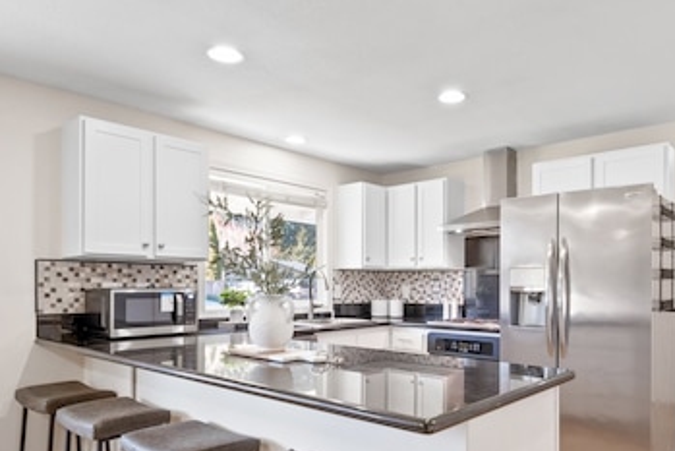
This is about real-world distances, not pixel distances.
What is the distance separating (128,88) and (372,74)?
1460 mm

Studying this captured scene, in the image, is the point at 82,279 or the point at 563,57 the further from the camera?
the point at 82,279

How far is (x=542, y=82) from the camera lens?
3.02 metres

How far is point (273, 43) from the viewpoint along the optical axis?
2725 millimetres

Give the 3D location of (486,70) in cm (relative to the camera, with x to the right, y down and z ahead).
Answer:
(82, -82, 291)

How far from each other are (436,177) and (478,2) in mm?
2974

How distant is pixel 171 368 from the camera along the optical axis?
2041mm

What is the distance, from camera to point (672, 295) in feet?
10.7

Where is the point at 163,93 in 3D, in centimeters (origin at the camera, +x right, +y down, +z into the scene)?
(-104, -78, 346)

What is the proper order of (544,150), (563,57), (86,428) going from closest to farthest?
1. (86,428)
2. (563,57)
3. (544,150)

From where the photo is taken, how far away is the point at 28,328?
319 cm

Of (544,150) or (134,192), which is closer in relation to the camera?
(134,192)

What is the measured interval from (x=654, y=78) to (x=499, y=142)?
1.47 metres

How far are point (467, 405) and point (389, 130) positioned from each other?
2974 millimetres

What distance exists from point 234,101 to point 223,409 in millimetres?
2072

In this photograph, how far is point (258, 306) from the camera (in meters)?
2.49

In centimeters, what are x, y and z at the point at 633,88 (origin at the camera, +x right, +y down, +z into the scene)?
(171, -78, 301)

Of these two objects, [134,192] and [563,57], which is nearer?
[563,57]

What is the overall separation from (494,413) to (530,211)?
2175 mm

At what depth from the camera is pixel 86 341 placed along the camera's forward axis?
9.89 ft

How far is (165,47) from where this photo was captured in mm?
2815

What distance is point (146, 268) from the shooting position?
377cm

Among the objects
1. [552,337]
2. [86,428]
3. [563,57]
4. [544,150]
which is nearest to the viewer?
[86,428]
